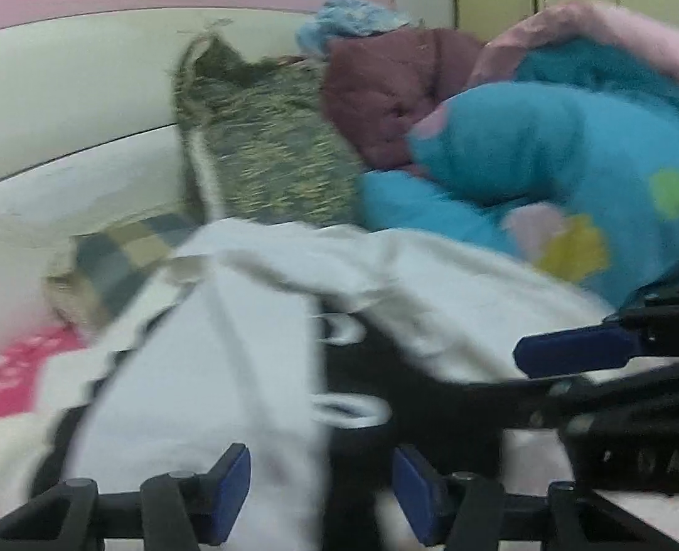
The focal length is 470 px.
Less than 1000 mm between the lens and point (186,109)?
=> Yep.
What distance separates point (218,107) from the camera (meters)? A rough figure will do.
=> The depth is 0.65 m.
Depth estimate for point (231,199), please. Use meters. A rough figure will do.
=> Approximately 0.54 m.
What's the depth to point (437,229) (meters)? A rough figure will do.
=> Estimated at 0.47 m.
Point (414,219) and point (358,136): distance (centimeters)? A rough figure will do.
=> Somewhere around 35 cm.
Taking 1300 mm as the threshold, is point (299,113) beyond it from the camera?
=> Nope.
